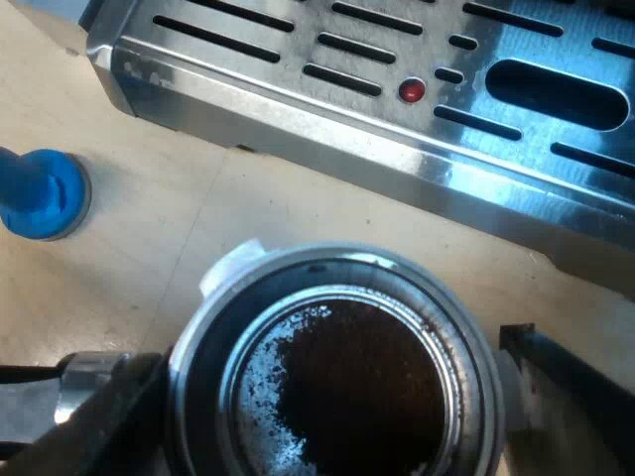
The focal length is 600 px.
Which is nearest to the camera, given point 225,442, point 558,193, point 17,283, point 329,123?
point 225,442

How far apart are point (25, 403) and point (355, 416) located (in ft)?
0.253

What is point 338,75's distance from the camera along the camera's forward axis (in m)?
0.265

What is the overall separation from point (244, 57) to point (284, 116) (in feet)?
0.110

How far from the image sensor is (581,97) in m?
0.250

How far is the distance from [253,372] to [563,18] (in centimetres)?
21.0

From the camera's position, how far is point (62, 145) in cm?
34.8

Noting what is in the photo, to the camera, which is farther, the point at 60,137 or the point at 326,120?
the point at 60,137

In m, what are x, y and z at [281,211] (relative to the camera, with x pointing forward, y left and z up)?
(0.316, 0.024, 0.020)

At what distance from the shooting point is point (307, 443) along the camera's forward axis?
0.383 ft

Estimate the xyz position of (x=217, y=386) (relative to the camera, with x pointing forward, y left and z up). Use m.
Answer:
(0.117, 0.021, -0.026)

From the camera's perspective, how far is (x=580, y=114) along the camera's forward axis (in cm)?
25.3

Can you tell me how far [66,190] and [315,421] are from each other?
0.830 feet

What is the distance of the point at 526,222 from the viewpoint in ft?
0.820

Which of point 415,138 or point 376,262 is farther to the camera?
point 415,138

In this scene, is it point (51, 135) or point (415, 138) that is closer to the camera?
point (415, 138)

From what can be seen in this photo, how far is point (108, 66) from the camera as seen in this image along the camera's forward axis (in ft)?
0.957

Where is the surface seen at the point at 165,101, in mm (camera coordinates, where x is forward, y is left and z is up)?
(296, 78, 72)

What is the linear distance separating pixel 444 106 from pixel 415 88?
0.015 metres

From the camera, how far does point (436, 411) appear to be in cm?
11.7

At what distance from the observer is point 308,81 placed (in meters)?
0.267

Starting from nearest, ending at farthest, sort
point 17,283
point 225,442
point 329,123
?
point 225,442 < point 329,123 < point 17,283

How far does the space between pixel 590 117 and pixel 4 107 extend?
1.045ft
